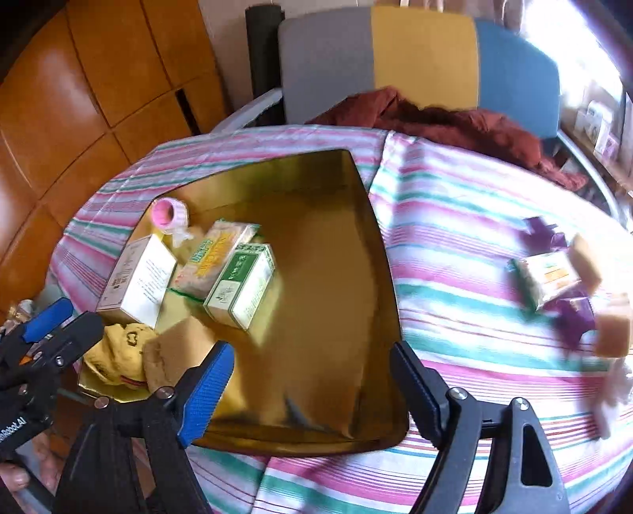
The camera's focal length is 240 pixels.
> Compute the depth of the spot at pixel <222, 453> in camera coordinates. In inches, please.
around 5.4 inches
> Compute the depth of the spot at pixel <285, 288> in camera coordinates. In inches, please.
around 8.5 inches
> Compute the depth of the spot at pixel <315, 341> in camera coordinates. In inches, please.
around 7.2 inches
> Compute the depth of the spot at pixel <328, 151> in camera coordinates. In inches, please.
around 9.7 inches
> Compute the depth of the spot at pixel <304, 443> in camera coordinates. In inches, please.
around 5.4 inches
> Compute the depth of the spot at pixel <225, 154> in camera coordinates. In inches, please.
around 16.4 inches
